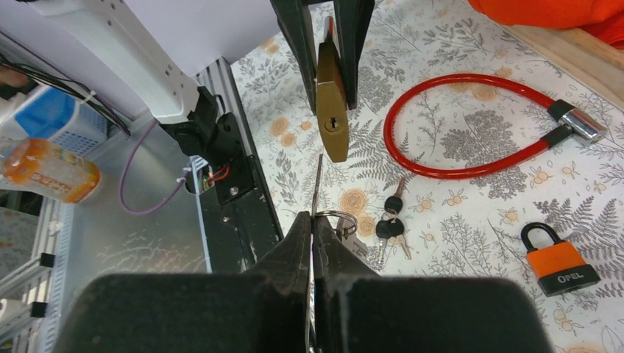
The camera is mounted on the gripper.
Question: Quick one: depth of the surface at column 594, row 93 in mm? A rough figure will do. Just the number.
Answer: 380

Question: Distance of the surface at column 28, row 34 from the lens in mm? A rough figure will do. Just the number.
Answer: 600

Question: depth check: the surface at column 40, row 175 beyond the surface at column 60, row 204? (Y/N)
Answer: N

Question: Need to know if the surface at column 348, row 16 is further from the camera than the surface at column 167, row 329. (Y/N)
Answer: Y

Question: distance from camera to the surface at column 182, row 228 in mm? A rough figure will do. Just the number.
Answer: 560

